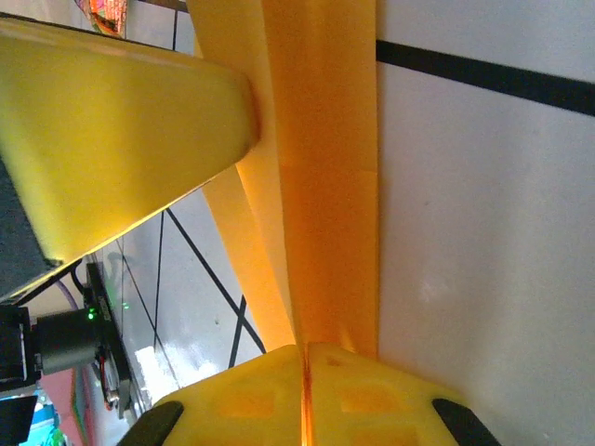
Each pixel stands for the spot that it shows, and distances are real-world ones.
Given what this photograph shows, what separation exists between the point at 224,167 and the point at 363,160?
1.25 inches

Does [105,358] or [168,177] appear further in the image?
[105,358]

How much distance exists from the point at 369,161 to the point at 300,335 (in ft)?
0.15

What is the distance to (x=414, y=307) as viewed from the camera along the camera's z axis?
0.250ft

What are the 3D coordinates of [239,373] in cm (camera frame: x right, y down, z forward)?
(-1.2, 3.0, 7.4)

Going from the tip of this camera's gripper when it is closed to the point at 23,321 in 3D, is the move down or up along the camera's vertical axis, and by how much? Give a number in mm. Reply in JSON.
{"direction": "down", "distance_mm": 62}

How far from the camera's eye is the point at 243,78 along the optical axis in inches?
2.75

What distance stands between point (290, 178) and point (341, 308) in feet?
0.11

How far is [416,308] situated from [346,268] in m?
0.02

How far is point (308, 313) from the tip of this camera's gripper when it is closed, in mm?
12

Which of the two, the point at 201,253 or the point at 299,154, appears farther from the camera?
the point at 201,253

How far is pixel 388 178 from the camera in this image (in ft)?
0.26

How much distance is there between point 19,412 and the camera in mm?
518

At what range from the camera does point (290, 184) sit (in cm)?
9.1

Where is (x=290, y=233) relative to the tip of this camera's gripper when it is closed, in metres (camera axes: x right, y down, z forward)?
(-0.004, -0.033, 0.001)

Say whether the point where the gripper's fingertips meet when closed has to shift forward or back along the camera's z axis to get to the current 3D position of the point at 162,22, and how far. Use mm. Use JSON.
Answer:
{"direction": "forward", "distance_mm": 90}

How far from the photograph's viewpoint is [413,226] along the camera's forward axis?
0.07 metres

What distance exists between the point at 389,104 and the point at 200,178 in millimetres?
42

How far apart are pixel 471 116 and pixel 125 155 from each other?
58mm

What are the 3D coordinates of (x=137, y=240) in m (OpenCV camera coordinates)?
(-0.120, 0.010, 0.274)

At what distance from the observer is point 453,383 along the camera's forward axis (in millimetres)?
71

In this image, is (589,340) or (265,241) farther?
(265,241)

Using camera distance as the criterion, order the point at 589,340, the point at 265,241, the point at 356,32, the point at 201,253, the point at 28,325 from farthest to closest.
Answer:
the point at 28,325
the point at 201,253
the point at 265,241
the point at 356,32
the point at 589,340

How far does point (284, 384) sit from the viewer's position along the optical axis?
6.9 cm

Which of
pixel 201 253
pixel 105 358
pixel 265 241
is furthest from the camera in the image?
pixel 105 358

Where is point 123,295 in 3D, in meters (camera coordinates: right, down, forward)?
(-0.164, 0.064, 0.344)

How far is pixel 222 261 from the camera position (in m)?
0.15
